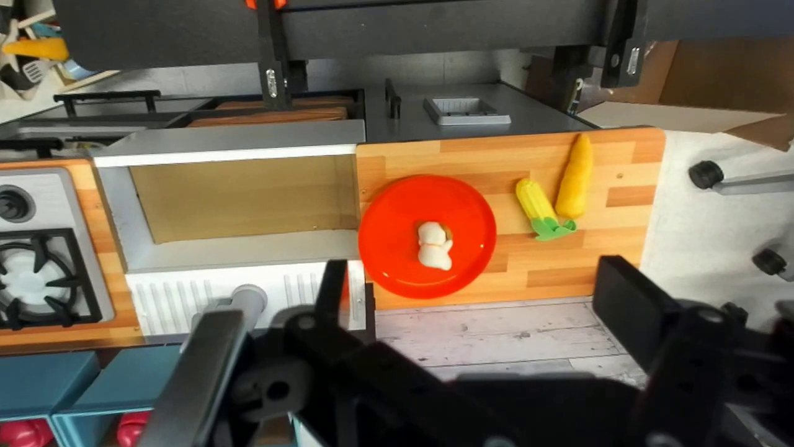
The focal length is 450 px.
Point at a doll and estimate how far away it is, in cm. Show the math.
Location: (434, 245)
Endpoints: (434, 221), (434, 267)
Size in the image = 267 − 221 = 46 px
Real size ≈ 5.9 cm
Distance from the camera = focal length × real size ÷ size in the image = 450 × 5.9 ÷ 46 = 57.7 cm
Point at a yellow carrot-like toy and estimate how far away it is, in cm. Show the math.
Location: (577, 176)
Endpoints: (568, 218), (584, 134)
Size in the image = √((584 − 568)² + (218 − 134)²) = 86 px
Real size ≈ 10.6 cm
Distance from the camera = focal length × real size ÷ size in the image = 450 × 10.6 ÷ 86 = 55.5 cm
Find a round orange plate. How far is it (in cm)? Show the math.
Location: (388, 273)
Endpoints: (358, 237), (496, 237)
Size in the image = 496 − 358 = 138 px
Real size ≈ 18.6 cm
Distance from the camera = focal length × real size ÷ size in the image = 450 × 18.6 ÷ 138 = 60.7 cm
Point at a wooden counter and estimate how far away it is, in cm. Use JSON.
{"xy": [626, 204], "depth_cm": 61.5}
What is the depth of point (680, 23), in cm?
36.9
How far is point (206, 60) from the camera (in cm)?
36.7
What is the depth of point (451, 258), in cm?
63.3
